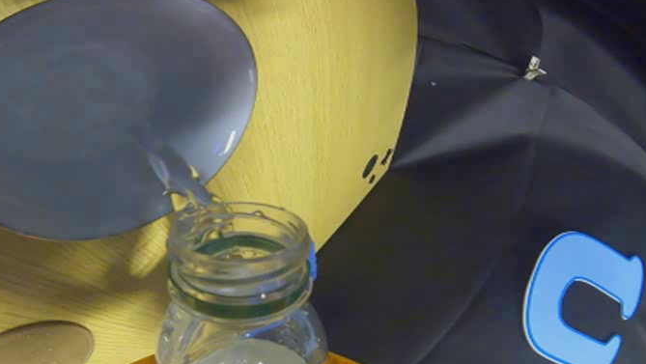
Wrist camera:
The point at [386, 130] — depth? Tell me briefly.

Roughly 19.7 inches from the viewpoint.

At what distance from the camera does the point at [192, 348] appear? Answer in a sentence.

It's 3.0 inches away.

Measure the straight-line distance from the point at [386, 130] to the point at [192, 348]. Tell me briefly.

18.7 inches or so.

